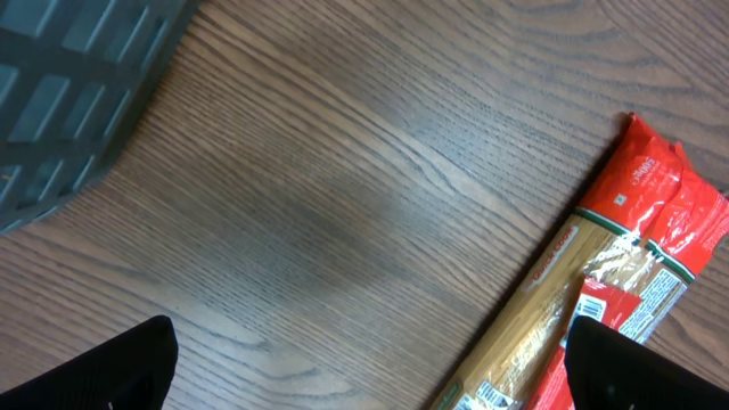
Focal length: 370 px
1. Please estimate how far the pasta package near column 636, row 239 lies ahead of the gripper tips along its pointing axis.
approximately 4.3 in
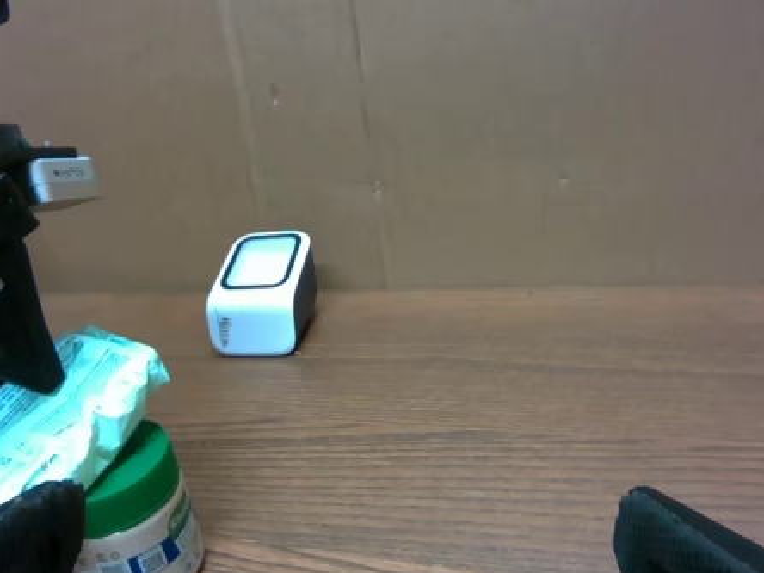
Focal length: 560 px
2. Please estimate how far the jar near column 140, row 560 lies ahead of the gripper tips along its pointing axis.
approximately 5.0 in
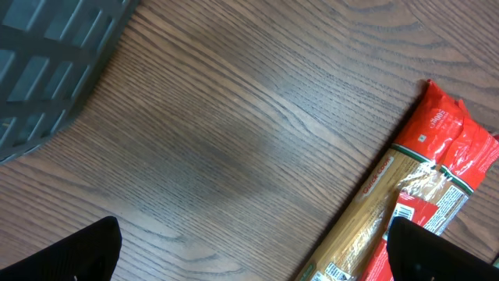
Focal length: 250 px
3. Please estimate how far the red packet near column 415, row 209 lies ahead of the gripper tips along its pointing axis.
approximately 3.6 in
